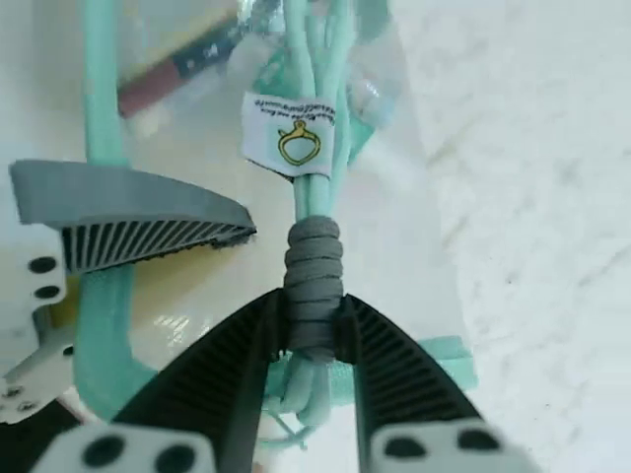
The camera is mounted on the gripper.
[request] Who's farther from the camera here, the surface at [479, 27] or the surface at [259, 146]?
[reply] the surface at [479, 27]
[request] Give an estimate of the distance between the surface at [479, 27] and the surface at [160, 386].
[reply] 216 mm
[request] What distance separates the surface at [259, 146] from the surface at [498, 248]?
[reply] 167 mm
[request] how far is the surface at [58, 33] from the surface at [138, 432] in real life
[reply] 212 mm
